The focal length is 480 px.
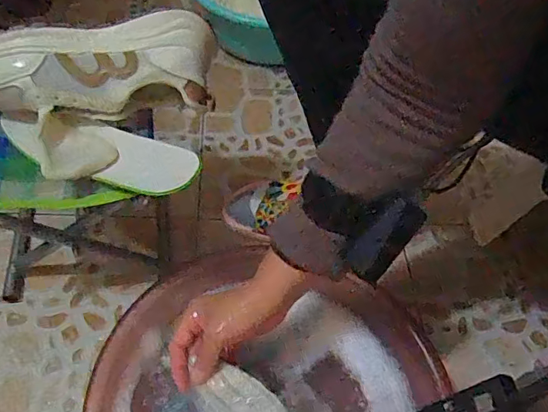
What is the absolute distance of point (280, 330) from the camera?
1.833ft

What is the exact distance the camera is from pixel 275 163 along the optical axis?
77.7cm

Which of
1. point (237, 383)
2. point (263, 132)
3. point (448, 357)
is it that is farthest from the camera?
point (263, 132)

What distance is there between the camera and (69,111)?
49.5cm

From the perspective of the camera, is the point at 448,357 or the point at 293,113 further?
the point at 293,113

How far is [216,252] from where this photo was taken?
0.65 m

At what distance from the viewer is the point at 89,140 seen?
49.2cm

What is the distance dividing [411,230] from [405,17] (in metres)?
0.16

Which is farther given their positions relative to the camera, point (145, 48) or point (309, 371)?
point (309, 371)

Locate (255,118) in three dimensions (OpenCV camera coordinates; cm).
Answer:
(-3.2, -15.0, 83.1)

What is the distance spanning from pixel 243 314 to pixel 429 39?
0.898 ft

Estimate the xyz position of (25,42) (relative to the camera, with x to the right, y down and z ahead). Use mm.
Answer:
(-246, -161, 464)

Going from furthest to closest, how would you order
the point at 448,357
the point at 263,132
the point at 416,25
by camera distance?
1. the point at 263,132
2. the point at 448,357
3. the point at 416,25

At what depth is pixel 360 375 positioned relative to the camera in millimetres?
542

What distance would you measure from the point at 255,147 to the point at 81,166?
37.5 cm

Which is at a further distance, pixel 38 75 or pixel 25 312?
pixel 25 312

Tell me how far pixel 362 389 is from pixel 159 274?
0.29 m

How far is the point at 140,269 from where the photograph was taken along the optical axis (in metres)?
0.63

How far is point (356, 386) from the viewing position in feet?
1.76

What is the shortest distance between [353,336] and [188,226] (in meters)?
0.27

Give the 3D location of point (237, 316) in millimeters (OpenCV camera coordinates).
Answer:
(-34, 102, 440)

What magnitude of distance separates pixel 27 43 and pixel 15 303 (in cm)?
31.6

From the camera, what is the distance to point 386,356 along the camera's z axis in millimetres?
549
